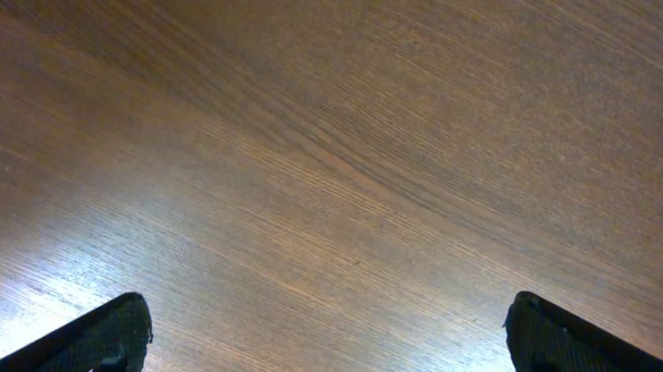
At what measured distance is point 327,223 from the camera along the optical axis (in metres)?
0.290

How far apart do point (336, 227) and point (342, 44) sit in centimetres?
13.8

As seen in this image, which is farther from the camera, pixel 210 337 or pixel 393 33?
pixel 210 337

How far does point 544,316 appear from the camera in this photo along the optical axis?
81 millimetres

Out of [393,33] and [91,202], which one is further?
[91,202]

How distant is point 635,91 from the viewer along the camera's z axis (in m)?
0.266

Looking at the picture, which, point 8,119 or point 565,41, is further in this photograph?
point 8,119

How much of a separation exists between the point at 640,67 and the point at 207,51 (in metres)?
0.318

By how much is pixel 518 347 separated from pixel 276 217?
0.219 metres

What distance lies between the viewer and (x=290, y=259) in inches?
11.64

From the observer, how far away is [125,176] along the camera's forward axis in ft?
0.946

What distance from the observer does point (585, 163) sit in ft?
0.906

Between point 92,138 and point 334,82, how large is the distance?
0.631ft

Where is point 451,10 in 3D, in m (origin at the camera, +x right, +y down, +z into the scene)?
(0.086, -0.126, 0.261)

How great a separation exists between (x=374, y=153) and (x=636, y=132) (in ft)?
0.645

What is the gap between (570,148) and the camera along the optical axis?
275 millimetres

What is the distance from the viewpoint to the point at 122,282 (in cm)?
30.4

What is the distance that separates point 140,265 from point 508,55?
329 mm

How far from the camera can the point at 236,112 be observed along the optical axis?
278 millimetres

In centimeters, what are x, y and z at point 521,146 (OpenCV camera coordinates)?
(14.3, -3.0, 27.5)

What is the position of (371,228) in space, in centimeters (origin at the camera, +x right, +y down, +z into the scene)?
(3.1, 3.3, 28.9)
